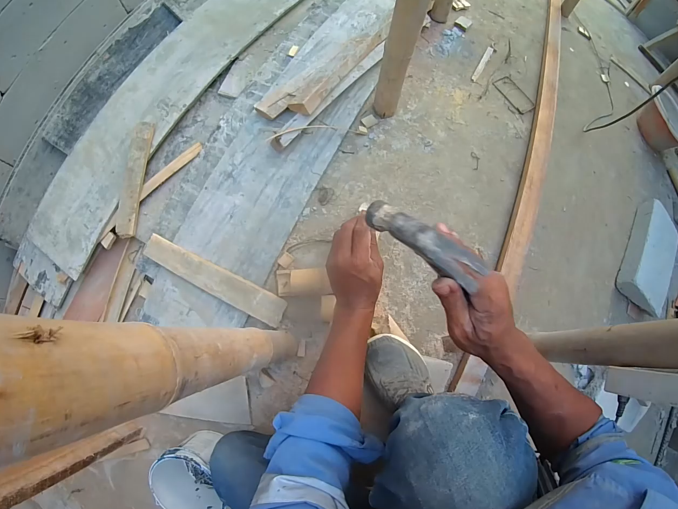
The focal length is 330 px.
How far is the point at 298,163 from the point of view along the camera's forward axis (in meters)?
0.794

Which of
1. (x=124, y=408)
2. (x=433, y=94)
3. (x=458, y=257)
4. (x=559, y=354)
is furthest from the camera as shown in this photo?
(x=433, y=94)

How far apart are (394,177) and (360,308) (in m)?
0.467

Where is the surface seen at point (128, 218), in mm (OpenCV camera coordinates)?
(-523, -98, 707)

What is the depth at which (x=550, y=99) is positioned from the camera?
2.819 feet

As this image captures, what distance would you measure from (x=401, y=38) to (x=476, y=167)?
43.3 centimetres

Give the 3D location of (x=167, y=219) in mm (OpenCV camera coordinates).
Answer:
(-417, -90, 731)

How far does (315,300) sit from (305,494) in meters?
0.482

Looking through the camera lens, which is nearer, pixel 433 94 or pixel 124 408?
pixel 124 408

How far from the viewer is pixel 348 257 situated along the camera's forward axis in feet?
1.486

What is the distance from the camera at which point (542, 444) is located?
319mm

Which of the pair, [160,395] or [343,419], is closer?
[160,395]

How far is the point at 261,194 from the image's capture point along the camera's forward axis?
2.514ft

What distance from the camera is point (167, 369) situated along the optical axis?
18.0 cm

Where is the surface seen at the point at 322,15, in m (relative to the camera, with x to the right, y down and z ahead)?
(-0.050, -0.791, 0.884)

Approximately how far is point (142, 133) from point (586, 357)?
104.9 cm

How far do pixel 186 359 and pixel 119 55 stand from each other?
1.015m

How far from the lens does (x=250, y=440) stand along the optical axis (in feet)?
1.637

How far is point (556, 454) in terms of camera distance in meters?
0.305

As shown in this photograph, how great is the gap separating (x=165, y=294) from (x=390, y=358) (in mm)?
522

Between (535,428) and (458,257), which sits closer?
(458,257)

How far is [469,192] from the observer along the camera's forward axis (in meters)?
0.827

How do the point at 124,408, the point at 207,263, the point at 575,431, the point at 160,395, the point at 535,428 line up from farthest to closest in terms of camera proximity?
the point at 207,263
the point at 535,428
the point at 575,431
the point at 160,395
the point at 124,408
